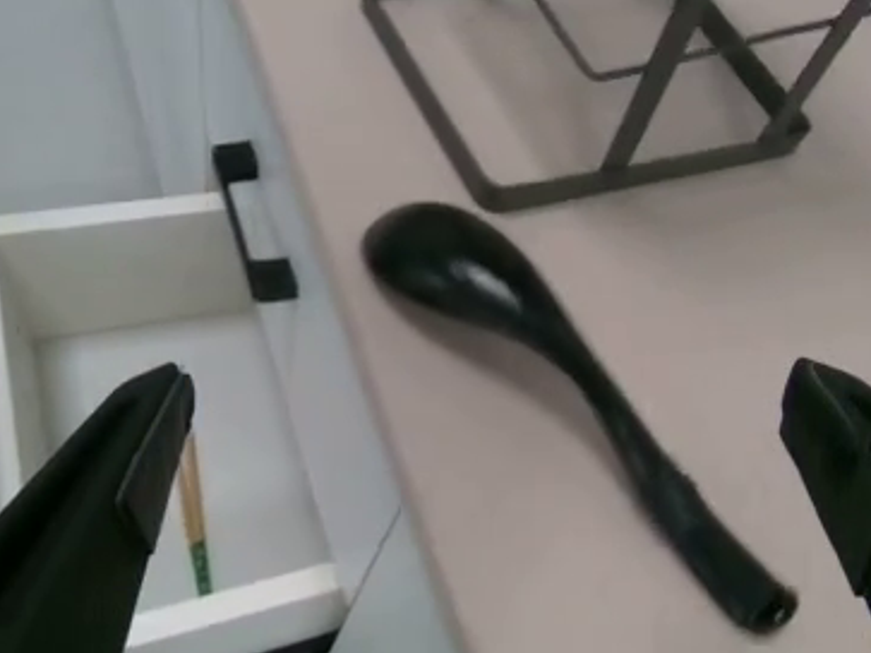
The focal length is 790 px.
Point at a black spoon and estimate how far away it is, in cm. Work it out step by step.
Position in the image: (442, 258)
Edge pixels: (393, 212), (795, 597)
Size in the image = √((795 - 393)² + (597 - 212)²) = 557 px
Real size ≈ 15.5 cm
Distance from the camera = focal length × real size / size in the image = 790 × 15.5 / 557 = 22.0 cm
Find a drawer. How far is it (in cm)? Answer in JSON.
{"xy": [89, 294], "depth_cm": 63.2}
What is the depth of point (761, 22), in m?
0.323
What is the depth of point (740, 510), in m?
0.215
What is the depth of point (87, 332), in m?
0.663
